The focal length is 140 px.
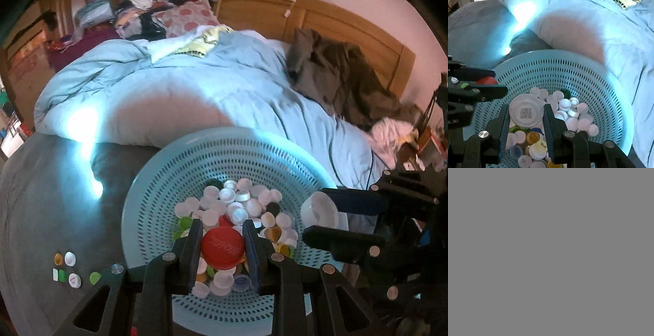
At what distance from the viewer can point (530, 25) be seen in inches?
24.03

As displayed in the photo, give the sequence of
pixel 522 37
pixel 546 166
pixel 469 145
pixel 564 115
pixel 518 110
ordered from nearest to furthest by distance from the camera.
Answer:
pixel 469 145 → pixel 518 110 → pixel 546 166 → pixel 564 115 → pixel 522 37

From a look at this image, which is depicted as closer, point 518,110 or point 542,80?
point 518,110

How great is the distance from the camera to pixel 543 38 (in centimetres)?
55.5

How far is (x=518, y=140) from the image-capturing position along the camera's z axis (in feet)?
0.95

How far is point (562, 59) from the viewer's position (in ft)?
1.20

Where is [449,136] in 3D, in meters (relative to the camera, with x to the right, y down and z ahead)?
(-0.278, 0.159, 0.288)

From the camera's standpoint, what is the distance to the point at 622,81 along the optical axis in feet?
1.08

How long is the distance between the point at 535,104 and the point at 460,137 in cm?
31.2

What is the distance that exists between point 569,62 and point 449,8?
6.413 ft

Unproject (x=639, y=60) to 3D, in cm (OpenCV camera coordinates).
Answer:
(29.5, -6.8, 37.2)

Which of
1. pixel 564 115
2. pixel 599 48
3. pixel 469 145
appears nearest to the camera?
pixel 469 145

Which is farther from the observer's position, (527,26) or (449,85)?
(527,26)

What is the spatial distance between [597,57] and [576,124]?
19.9cm

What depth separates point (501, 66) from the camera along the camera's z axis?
0.33 metres

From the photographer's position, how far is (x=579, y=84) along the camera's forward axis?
382 millimetres

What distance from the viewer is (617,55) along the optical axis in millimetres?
380

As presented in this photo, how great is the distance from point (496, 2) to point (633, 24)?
1029 millimetres

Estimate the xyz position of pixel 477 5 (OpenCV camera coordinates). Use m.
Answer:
(-0.625, -0.693, 0.925)

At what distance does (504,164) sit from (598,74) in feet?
1.00

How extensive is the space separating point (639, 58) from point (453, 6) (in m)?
2.25

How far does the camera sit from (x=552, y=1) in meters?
0.67

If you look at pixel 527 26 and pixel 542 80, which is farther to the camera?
pixel 527 26
